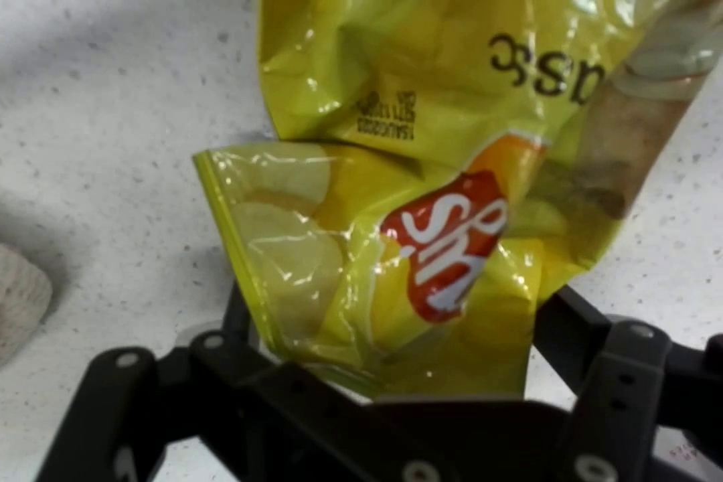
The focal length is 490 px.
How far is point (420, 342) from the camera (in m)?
0.12
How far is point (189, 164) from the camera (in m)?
0.15
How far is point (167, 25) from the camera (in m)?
0.13
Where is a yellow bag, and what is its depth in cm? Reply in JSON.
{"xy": [406, 242], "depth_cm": 11.5}
